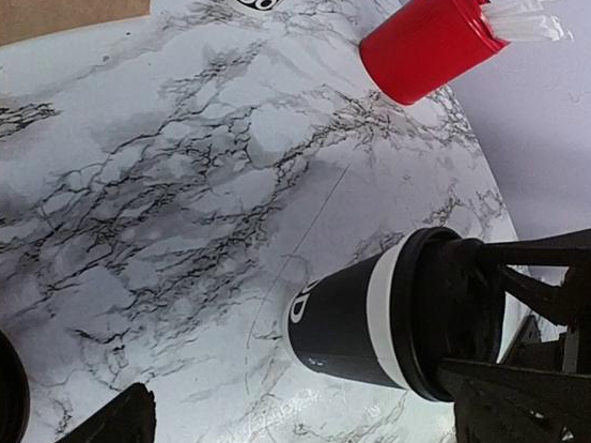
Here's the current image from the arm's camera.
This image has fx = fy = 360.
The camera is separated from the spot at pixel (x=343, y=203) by 304mm.
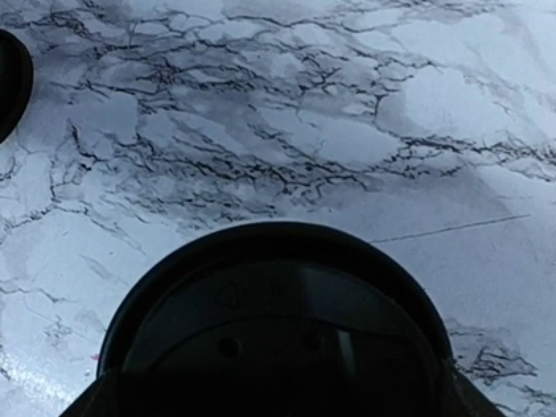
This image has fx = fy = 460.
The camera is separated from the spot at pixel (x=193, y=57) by 241mm.
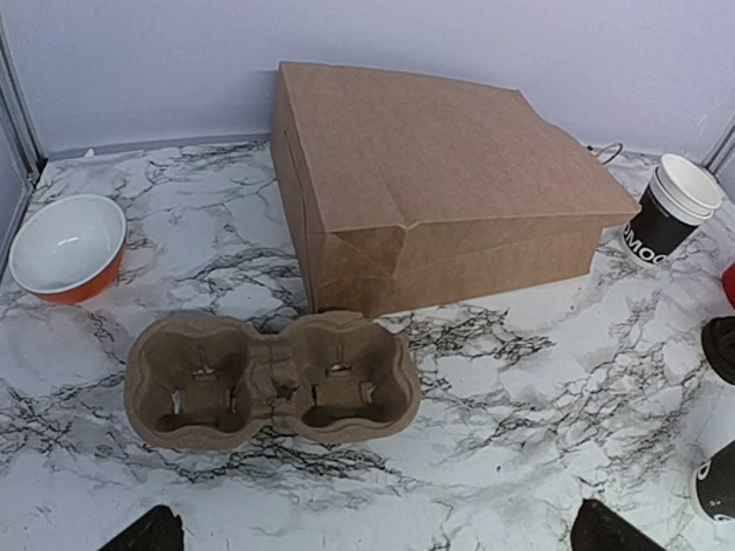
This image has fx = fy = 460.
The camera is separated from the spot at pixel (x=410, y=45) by 515mm.
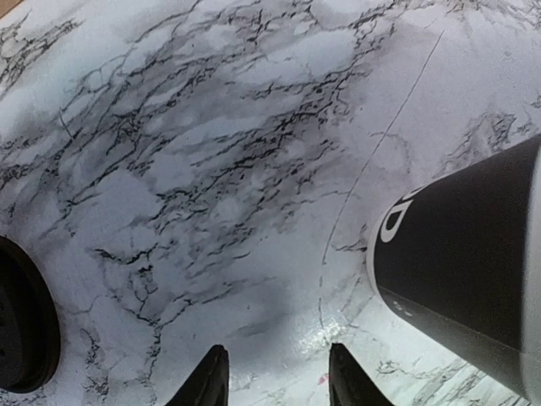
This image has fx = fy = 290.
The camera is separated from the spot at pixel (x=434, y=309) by 71mm.
